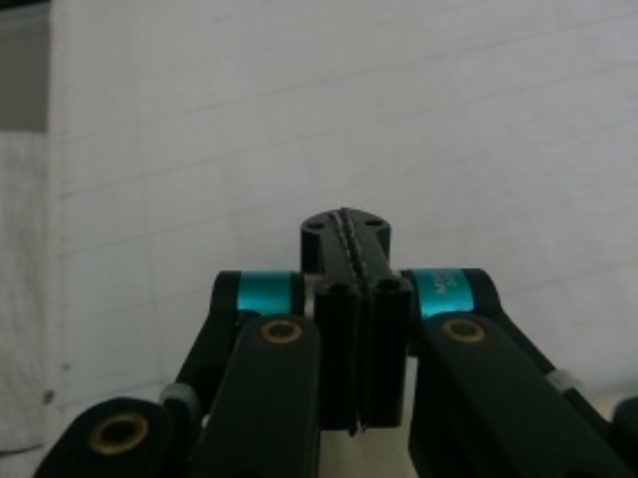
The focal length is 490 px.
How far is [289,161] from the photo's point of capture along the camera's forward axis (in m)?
0.138

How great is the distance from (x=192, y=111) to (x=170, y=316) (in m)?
0.066

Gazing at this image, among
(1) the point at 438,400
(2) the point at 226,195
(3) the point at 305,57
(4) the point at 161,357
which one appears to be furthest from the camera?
(3) the point at 305,57

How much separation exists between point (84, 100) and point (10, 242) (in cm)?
8.6

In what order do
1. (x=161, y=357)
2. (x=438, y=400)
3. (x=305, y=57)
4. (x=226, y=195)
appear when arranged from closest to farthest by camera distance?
1. (x=438, y=400)
2. (x=161, y=357)
3. (x=226, y=195)
4. (x=305, y=57)

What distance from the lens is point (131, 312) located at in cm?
11.8

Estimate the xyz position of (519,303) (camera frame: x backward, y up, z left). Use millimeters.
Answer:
(-117, -15, -46)

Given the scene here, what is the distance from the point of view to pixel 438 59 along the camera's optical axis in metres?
0.156

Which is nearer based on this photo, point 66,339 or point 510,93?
point 66,339

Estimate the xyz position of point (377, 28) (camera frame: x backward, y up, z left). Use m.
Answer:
(-0.164, 0.070, -0.019)

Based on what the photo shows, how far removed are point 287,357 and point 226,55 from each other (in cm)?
12.7

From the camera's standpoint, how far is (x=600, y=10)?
0.165 m

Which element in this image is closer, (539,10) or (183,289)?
(183,289)

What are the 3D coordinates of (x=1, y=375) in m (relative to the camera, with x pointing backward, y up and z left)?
(-0.194, -0.056, 0.131)

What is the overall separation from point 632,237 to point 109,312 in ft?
0.426

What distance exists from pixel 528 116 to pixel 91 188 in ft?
0.416

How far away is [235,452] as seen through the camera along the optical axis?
0.047 meters

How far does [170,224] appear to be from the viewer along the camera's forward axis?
129 millimetres

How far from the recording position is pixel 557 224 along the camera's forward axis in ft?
0.415

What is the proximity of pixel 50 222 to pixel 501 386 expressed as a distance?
12.2 centimetres

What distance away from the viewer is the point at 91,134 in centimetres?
14.5

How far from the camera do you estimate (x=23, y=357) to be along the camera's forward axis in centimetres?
19.6

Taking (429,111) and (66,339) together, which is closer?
(66,339)
